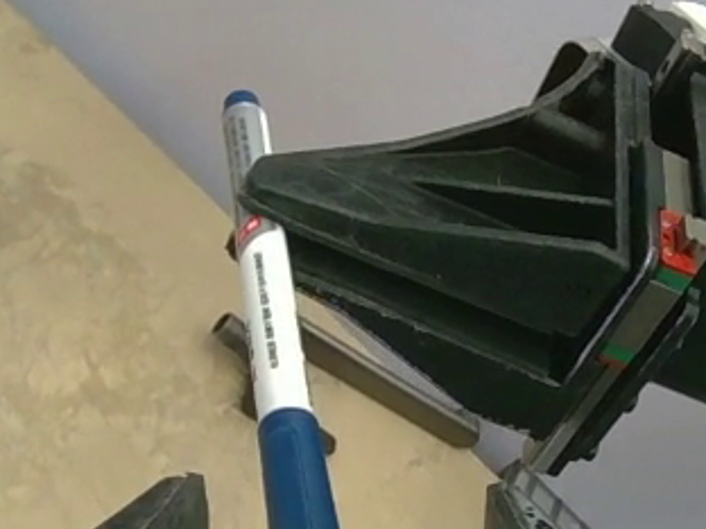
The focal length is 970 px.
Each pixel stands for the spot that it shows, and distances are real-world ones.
1. Based on this photo, what's the distance between the spot at pixel (62, 444) and the spot at pixel (281, 59)?
31.5 centimetres
2. Based on this photo, what's the distance between the spot at pixel (422, 181) and the spot at pixel (376, 258)?
2.4 centimetres
3. Based on this photo, what's the distance between the spot at pixel (560, 177) and the spot at pixel (487, 256)?
5.2 centimetres
4. Is it the spot at pixel (62, 444) or the spot at pixel (351, 304) that's farther from the camera?
the spot at pixel (62, 444)
5. Is the spot at pixel (560, 177) further away from the camera than the spot at pixel (487, 256)? Write 1 for yes and 0 for no.
1
